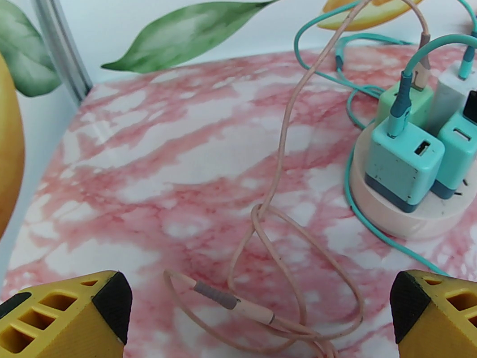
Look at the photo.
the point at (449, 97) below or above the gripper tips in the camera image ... above
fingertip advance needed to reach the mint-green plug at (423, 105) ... 3.8 inches
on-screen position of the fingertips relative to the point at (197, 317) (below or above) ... above
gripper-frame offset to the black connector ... 5.5 inches to the right, 1.4 inches up, 2.8 inches forward
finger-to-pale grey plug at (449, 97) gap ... 6.8 inches
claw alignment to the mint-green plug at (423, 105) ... 4.5 inches to the right, 1.0 inches up
